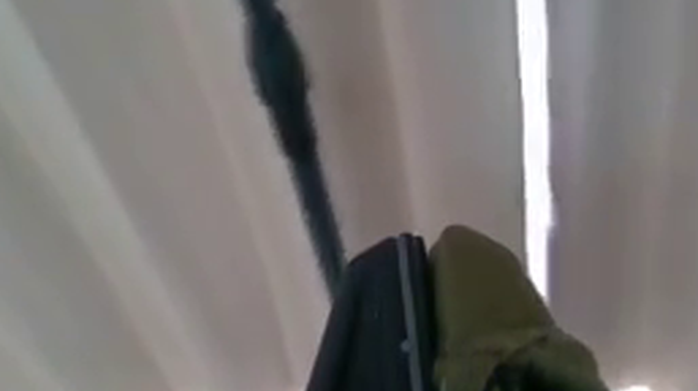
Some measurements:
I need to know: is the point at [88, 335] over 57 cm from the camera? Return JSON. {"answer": true}
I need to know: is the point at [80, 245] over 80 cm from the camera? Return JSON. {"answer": true}
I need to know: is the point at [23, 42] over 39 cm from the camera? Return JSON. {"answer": true}
